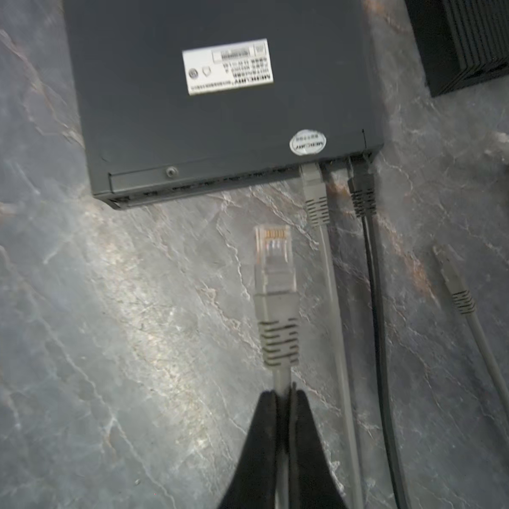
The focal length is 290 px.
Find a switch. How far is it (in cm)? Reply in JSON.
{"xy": [220, 119], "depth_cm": 15.3}
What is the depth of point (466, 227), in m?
0.18
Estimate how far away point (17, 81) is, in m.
0.17
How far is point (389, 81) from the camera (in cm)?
18.3
